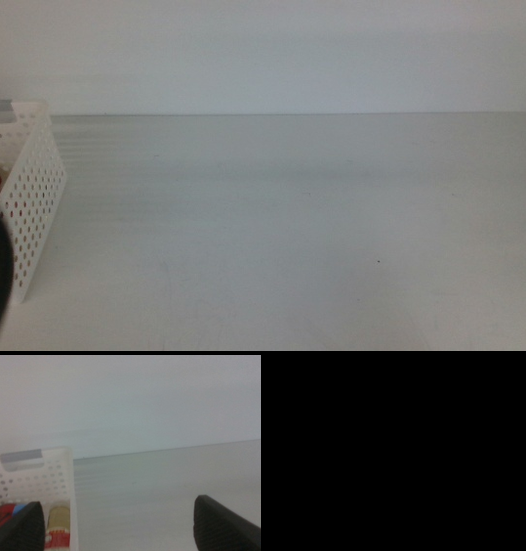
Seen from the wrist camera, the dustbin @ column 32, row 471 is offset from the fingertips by 15.2 cm to the left.
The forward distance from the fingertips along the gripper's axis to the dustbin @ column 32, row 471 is 31.1 cm.
